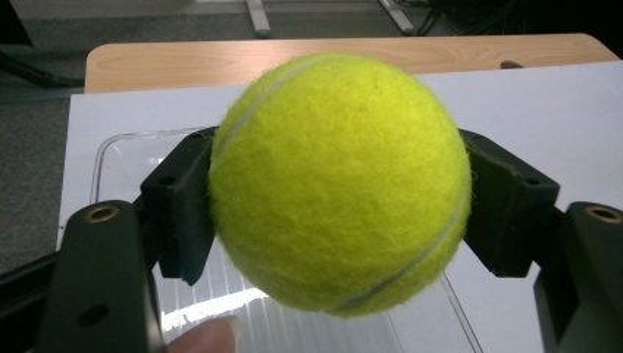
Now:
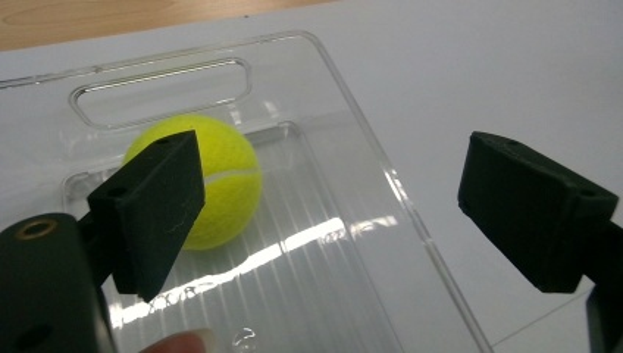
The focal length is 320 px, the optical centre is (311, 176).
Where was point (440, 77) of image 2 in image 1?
hidden
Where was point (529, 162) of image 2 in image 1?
on the gripper
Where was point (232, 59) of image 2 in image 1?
hidden
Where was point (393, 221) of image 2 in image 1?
hidden
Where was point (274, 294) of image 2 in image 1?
[310, 326]
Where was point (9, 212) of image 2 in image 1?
hidden
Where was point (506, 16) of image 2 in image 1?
[513, 105]
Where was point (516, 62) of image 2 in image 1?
[521, 145]
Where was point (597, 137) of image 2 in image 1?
hidden
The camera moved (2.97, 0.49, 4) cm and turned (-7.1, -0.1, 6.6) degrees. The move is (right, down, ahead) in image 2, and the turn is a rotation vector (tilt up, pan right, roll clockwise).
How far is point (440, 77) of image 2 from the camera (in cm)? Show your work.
Match in image 1: hidden, so can't triangulate
Depth ≈ 27.4 cm
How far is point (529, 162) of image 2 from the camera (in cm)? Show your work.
Match in image 1: it moves with the camera, so can't triangulate
Depth ≈ 7.5 cm
